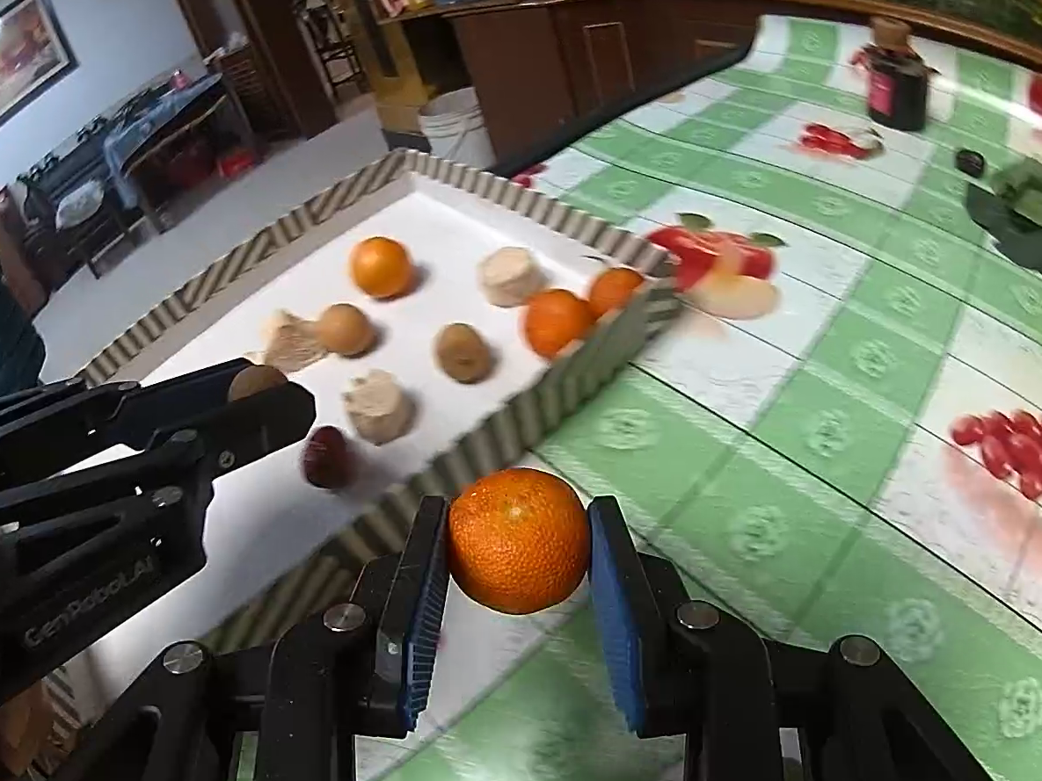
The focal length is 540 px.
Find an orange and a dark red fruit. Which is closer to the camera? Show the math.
Orange: pixel (519, 538), depth ≈ 10.5 cm
Dark red fruit: pixel (326, 454), depth ≈ 21.1 cm
Depths: 10.5 < 21.1
Answer: orange
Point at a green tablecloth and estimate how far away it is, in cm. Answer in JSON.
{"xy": [855, 385], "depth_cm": 19.6}
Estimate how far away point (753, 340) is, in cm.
22.9
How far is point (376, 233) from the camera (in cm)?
34.7
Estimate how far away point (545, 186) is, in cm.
36.1
